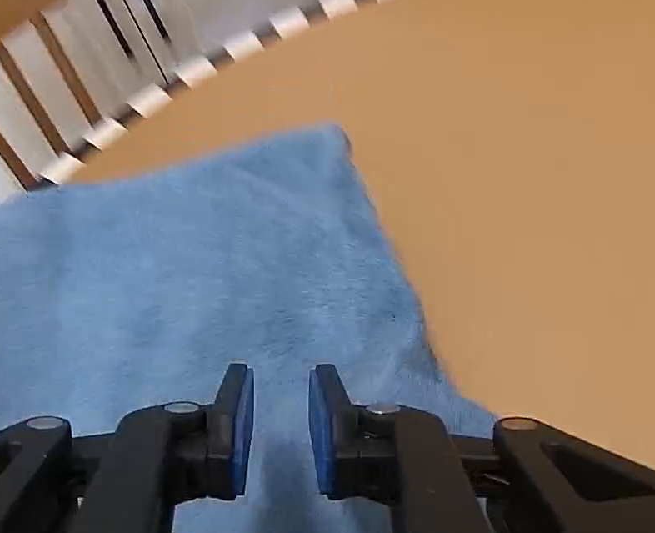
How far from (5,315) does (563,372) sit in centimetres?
21.6

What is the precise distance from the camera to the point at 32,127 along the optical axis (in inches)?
39.62

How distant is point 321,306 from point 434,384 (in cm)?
4.6

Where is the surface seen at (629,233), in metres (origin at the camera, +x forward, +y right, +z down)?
(0.248, 0.133, -0.013)

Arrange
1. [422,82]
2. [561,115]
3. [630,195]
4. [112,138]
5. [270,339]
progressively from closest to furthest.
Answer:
[270,339], [630,195], [561,115], [422,82], [112,138]

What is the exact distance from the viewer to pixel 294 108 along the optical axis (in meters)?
0.397

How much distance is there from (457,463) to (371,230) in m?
0.134

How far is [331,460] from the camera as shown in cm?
9.8

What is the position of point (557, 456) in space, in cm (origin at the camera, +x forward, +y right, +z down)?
(8.4, 3.4, 2.8)

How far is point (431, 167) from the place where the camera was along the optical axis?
0.316 m

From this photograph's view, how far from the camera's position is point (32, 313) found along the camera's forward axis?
22.3 centimetres

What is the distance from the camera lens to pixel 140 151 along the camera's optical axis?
1.382ft

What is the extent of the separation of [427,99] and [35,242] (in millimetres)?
237

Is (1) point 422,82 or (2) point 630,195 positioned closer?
(2) point 630,195

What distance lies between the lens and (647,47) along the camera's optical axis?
1.088ft

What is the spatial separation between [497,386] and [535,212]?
92 mm

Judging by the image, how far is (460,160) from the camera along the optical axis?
0.313 m

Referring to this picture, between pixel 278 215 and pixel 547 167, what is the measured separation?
15.0 cm

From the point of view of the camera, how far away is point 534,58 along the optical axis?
1.168 ft

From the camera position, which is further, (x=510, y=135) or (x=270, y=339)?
(x=510, y=135)

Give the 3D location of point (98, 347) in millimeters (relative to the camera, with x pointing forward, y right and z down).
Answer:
(216, -84, 31)

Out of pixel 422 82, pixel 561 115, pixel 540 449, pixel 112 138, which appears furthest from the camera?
pixel 112 138

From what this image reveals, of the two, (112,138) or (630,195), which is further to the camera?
(112,138)
